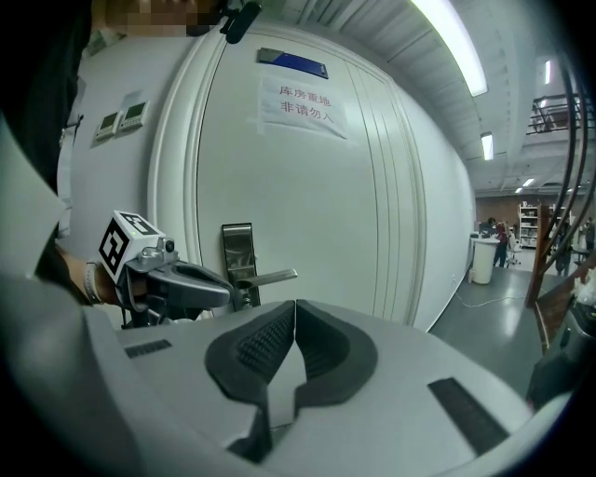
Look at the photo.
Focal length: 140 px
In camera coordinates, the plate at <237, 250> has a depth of 31.5 centimetres.
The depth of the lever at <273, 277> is 29.9 centimetres.
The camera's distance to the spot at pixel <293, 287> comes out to 38.4 centimetres.
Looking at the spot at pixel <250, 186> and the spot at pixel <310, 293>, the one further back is the spot at pixel <310, 293>.
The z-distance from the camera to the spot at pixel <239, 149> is 31.1 centimetres.
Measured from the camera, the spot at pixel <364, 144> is 45.6 centimetres away.
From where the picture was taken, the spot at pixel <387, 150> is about 50.8 centimetres away.
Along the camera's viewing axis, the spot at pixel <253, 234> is 33.8 centimetres out.
